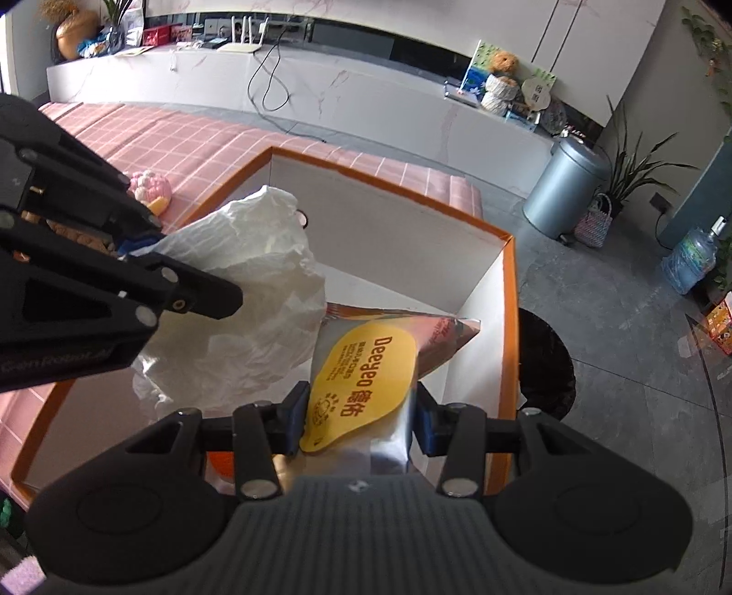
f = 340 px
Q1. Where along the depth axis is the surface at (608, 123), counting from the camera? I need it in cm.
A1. 114.5 cm

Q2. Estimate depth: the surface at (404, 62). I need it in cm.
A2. 126.8 cm

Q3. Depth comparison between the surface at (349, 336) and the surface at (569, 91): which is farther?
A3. the surface at (569, 91)

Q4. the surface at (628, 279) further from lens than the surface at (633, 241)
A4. nope

